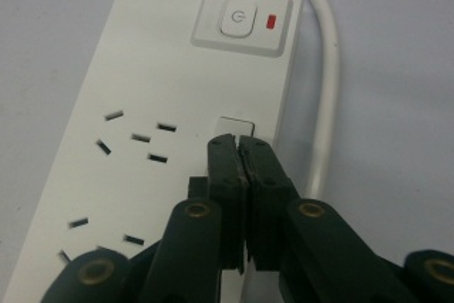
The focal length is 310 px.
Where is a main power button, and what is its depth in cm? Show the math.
Location: (236, 19)
Endpoints: (224, 15), (254, 21)
Apparent size = √((254 − 224)² + (21 − 15)²) = 31 px
True size ≈ 1.3 cm
Distance from the camera = focal length × true size / apparent size = 310 × 1.3 / 31 = 13.0 cm
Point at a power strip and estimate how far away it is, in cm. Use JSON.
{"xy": [148, 108], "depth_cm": 12.6}
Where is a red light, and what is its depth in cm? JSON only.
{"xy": [272, 20], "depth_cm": 12.5}
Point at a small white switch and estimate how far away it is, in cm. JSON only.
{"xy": [236, 125], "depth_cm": 11.8}
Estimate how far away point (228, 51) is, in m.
0.127
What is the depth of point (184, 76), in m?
0.127
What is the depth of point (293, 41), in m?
0.125
